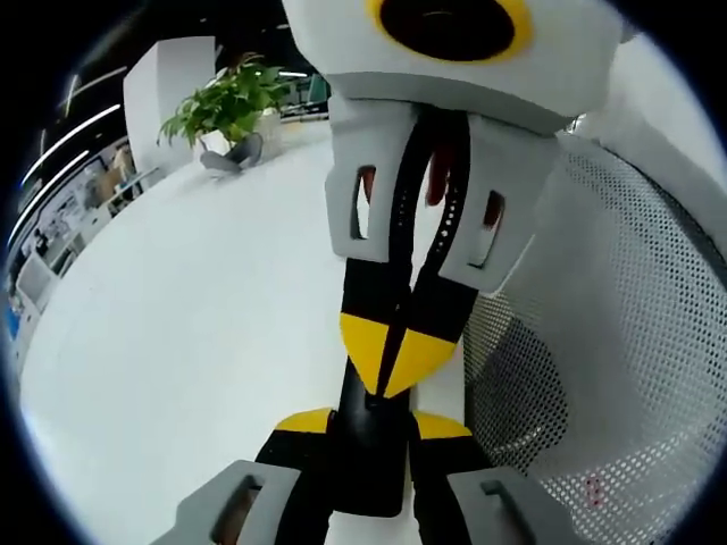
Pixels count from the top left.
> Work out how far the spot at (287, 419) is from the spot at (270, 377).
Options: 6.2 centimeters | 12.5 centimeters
6.2 centimeters
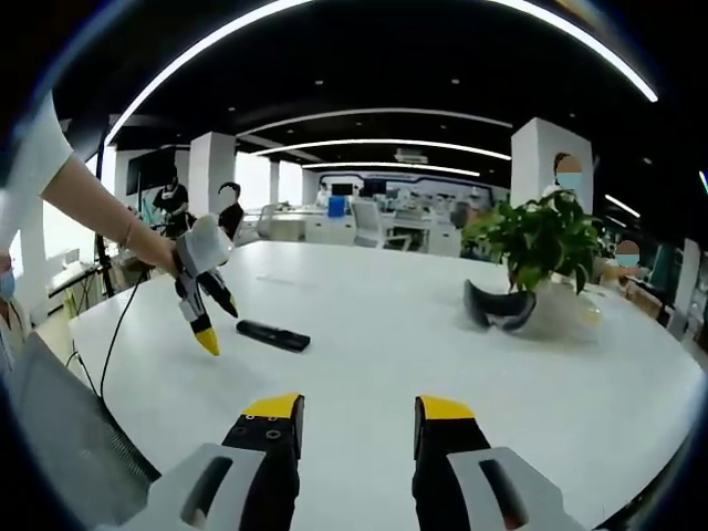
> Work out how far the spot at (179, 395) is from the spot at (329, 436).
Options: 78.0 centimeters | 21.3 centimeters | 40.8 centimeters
21.3 centimeters
